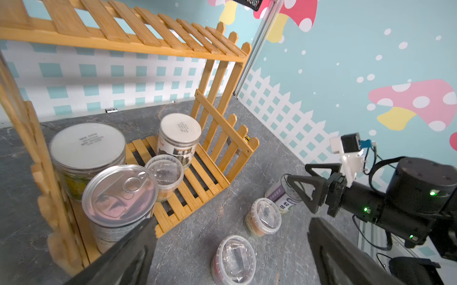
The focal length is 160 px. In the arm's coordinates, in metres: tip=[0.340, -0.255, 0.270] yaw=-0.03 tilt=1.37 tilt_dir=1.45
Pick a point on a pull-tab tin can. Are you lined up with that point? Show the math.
Pull-tab tin can: pixel (120, 195)
Spot straight below the gripper: below the image
Gap right in the image: about -0.096 m
Gap up in the image: about 0.064 m
Image right, in the arm's axes = (cos(yaw), sin(yaw)) = (cos(-0.03), sin(-0.03)) = (1.000, -0.030)
Image up, in the arm's axes = (-sin(yaw), cos(yaw)) = (0.030, 1.000)
Move = gap right * image right + gap up * image up = -0.096 * (1.000, -0.030) + 0.064 * (0.030, 1.000) = (-0.094, 0.067) m
New position = tip + move = (0.340, -0.255) + (-0.094, 0.067) = (0.246, -0.188) m
Length of the move = sqrt((-0.094)^2 + 0.067^2) = 0.115 m
Lined up (within 0.02 m)? 0.115 >= 0.02, so no
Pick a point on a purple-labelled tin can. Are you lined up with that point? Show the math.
Purple-labelled tin can: pixel (281, 197)
Spot straight below the gripper: below the image
Gap right in the image: about 0.218 m
Gap up in the image: about 0.179 m
Image right, in the arm's axes = (cos(yaw), sin(yaw)) = (cos(-0.03), sin(-0.03)) = (1.000, -0.030)
Image up, in the arm's axes = (-sin(yaw), cos(yaw)) = (0.030, 1.000)
Move = gap right * image right + gap up * image up = 0.218 * (1.000, -0.030) + 0.179 * (0.030, 1.000) = (0.223, 0.172) m
New position = tip + move = (0.340, -0.255) + (0.223, 0.172) = (0.563, -0.083) m
Length of the move = sqrt(0.223^2 + 0.172^2) = 0.282 m
Lined up (within 0.02 m)? 0.282 >= 0.02, so no
